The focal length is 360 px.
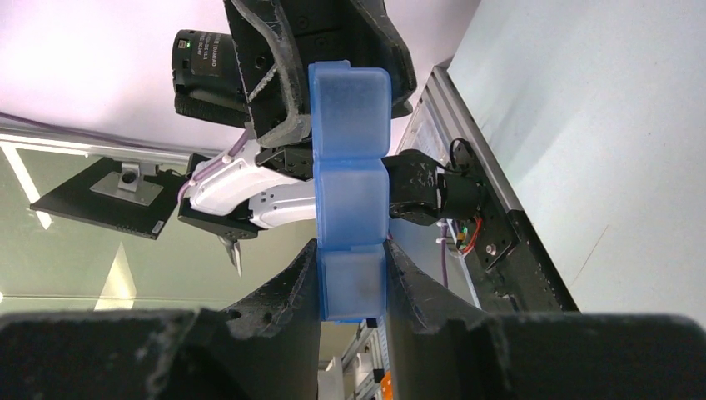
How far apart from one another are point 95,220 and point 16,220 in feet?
1.04

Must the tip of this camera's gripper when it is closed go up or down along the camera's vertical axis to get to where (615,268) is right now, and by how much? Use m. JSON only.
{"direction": "down", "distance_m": 0.042}

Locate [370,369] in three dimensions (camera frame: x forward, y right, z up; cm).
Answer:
(86.3, 3.4, -40.6)

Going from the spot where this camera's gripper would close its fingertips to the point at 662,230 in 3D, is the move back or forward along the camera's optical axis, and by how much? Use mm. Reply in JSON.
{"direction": "forward", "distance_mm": 130}

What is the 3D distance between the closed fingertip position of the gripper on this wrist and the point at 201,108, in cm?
17.8

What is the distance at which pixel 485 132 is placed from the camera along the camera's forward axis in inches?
20.36

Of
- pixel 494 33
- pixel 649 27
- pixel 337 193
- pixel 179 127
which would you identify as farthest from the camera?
pixel 179 127

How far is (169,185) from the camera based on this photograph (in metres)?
0.81

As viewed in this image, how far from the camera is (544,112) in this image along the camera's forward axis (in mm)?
410

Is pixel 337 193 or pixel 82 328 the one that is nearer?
pixel 82 328

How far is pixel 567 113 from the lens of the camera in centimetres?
37.9

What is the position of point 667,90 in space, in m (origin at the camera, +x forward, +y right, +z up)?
(0.286, 0.251, 0.090)

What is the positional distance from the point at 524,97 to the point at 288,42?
41.0 cm

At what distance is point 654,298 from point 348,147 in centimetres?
30.9

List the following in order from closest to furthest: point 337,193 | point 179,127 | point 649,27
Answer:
point 337,193 < point 649,27 < point 179,127

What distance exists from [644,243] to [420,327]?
322 mm

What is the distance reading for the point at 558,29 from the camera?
403 mm

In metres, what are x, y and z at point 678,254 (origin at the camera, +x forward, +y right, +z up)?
(0.267, 0.243, -0.040)

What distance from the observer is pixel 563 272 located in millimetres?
363

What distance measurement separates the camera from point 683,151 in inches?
10.65

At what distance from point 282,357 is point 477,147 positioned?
20.36 inches

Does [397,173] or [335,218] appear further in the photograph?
[397,173]

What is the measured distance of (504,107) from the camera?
0.48m

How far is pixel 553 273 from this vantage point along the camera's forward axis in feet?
1.26

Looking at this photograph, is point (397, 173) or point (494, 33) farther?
point (494, 33)

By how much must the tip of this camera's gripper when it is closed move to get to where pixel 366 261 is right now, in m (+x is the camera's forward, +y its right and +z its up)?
(-0.035, 0.004, -0.002)

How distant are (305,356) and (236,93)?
0.22 meters
